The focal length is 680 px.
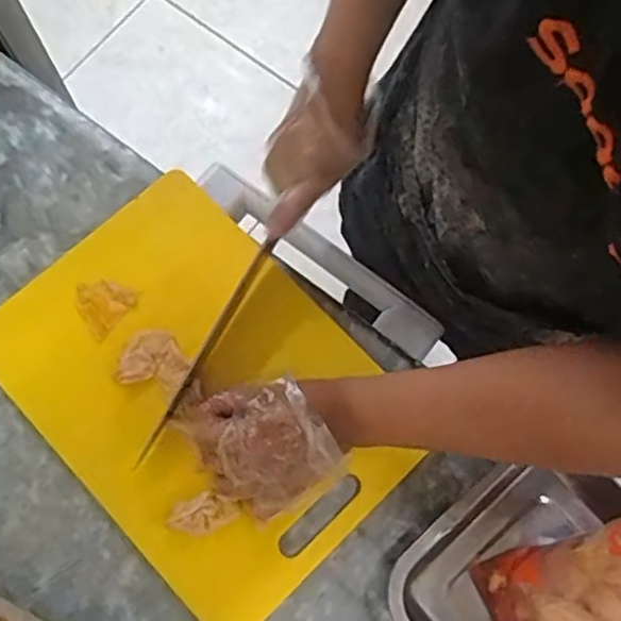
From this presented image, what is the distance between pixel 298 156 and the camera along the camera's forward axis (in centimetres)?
53.6

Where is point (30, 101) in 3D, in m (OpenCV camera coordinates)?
(-0.276, -0.206, 0.670)

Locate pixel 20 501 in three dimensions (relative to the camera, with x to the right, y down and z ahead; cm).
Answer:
(-23.9, 15.8, 55.8)

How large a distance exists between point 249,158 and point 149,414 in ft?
3.633

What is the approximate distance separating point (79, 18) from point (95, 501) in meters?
1.504

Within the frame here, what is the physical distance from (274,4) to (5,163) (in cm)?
126.7

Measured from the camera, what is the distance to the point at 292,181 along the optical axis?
1.791ft

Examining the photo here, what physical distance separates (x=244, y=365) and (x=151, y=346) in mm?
82

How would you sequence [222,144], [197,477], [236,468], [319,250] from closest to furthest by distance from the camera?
[236,468] → [197,477] → [319,250] → [222,144]

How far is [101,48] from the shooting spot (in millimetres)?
1684

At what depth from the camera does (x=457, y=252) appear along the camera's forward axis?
0.498m

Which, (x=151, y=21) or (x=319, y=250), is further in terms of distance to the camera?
(x=151, y=21)

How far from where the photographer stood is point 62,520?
55.4 cm

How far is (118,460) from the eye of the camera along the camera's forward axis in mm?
550

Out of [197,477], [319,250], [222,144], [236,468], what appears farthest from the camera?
[222,144]

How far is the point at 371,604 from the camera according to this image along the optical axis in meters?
0.545

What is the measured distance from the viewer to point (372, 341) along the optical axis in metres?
0.612

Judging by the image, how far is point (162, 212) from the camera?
0.622 meters

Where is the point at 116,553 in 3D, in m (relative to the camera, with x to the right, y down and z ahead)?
(-0.158, 0.197, 0.548)

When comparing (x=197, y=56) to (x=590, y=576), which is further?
(x=197, y=56)

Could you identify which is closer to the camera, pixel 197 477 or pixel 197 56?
pixel 197 477

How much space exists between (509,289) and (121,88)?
144.8 cm

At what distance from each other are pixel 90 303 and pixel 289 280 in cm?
17.6
